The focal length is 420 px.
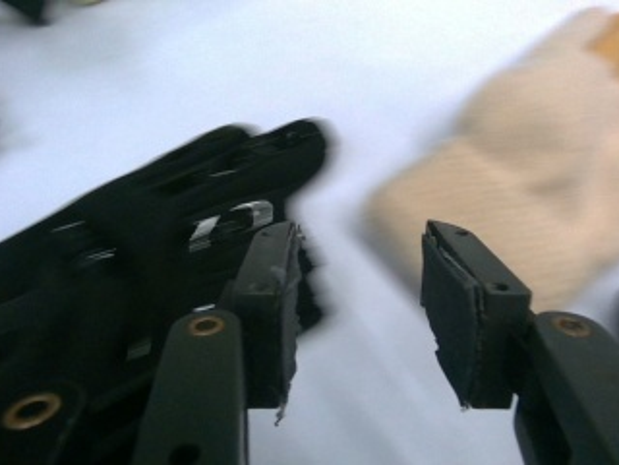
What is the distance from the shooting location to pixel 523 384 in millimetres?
69

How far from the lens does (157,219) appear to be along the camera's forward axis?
0.564ft

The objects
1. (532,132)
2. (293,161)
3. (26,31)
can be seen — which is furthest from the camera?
(26,31)

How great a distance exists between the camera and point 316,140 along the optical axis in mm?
187

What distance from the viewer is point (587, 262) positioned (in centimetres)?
14.7

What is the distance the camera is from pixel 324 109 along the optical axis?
0.207 meters

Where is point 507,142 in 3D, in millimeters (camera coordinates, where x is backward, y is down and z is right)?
(-159, -35, 76)

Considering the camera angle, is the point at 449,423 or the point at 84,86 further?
the point at 84,86

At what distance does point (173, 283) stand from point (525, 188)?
0.139m

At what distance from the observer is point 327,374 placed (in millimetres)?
148

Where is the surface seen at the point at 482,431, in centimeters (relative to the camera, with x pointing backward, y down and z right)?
(-13.7, 6.6, 5.8)

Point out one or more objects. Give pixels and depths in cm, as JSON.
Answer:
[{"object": "cream glove", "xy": [556, 157], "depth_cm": 15.8}, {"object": "black glove", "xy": [111, 281], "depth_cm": 16.5}]

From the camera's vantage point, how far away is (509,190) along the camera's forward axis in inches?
6.05

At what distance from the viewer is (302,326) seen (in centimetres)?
15.7

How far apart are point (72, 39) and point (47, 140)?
0.073 meters

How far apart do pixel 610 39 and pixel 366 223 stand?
156 mm

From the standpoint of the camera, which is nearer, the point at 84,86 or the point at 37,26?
the point at 84,86
